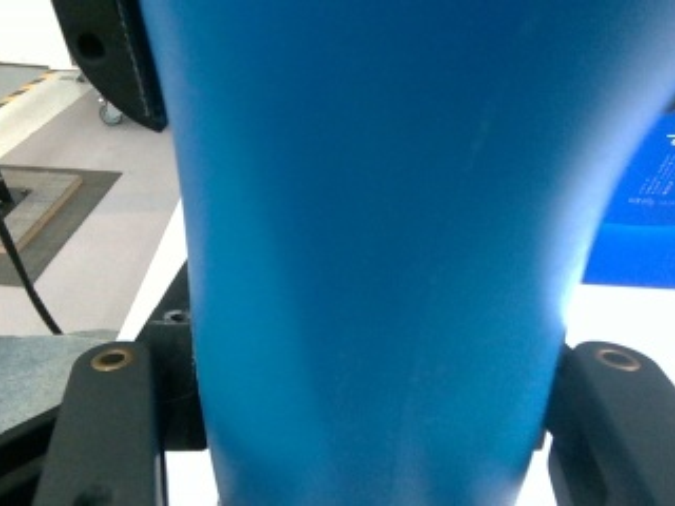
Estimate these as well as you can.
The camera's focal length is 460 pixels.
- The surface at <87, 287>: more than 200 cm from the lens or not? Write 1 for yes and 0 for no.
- 0
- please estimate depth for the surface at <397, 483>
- 6.5 cm
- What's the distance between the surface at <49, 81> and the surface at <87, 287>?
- 181.3 cm
